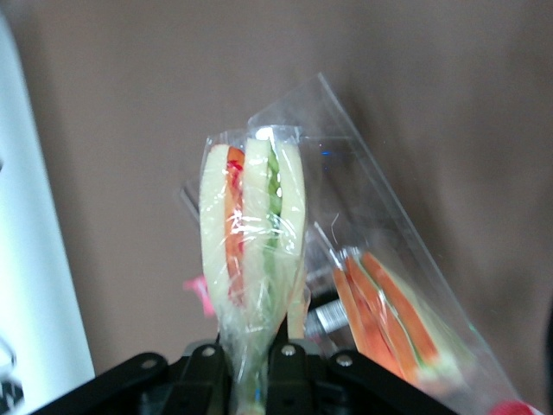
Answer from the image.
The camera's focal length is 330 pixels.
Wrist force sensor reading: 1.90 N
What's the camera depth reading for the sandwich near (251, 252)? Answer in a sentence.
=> The camera is 13.8 centimeters from the sandwich near (251, 252).
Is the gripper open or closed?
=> The gripper's black fingers look nearly closed, with only a narrow gap between them.
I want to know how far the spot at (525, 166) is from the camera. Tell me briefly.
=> Roughly 39.2 centimeters.
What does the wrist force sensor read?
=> The wrist force sensor reads 1.90 N.
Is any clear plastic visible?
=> Yes, there is clear plastic wrapping in view.
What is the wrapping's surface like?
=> It is shiny and wrinkled, with bright reflections.
